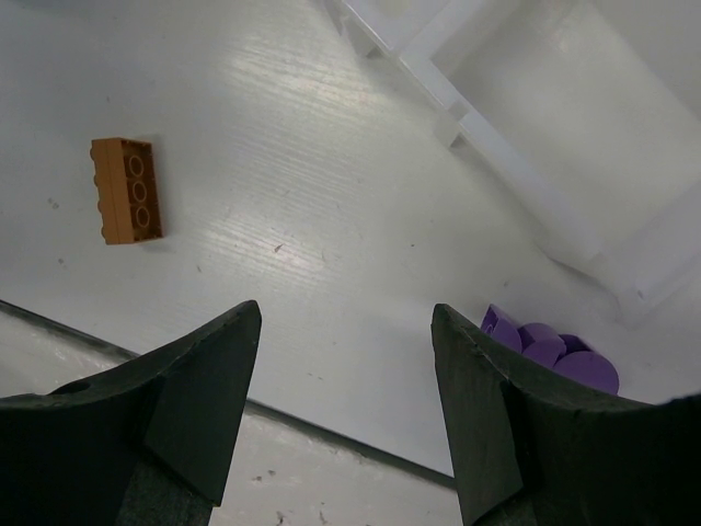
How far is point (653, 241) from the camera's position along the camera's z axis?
241 mm

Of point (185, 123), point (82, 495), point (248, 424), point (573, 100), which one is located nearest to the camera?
point (82, 495)

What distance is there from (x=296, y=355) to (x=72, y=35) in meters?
0.254

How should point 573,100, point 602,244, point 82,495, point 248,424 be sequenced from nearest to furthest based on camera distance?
1. point 82,495
2. point 602,244
3. point 573,100
4. point 248,424

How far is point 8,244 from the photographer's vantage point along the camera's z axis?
30.6 cm

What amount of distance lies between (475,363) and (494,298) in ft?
0.603

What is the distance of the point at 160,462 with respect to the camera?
78mm

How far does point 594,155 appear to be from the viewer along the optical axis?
246 millimetres

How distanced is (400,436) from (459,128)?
206 millimetres

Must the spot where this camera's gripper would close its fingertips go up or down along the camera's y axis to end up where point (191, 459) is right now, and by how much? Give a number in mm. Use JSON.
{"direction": "down", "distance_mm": 24}

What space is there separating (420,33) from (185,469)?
173mm

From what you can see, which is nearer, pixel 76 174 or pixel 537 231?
pixel 537 231

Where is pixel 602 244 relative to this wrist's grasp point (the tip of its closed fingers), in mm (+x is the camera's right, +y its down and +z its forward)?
(110, -25, 35)

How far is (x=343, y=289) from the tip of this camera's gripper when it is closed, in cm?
12.9

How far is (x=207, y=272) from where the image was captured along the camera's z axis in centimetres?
28.9

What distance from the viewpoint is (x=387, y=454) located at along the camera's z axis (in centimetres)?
29.4

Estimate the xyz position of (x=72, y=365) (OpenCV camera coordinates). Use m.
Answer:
(-0.209, 0.077, 0.311)

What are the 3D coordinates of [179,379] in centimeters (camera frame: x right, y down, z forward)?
(-3.6, 2.4, 8.6)

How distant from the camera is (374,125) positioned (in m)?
0.260

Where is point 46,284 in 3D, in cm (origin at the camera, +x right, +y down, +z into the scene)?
(-22.6, 1.7, 30.7)

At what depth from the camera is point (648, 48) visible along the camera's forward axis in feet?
0.755

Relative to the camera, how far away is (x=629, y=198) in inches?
9.73

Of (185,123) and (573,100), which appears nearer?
(573,100)

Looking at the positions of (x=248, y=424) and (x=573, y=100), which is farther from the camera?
(x=248, y=424)

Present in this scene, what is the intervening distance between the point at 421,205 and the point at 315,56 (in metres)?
0.110

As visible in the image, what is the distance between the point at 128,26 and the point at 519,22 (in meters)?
0.239

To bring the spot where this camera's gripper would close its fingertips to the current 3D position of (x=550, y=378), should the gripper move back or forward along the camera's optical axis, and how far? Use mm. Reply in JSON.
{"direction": "back", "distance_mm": 66}
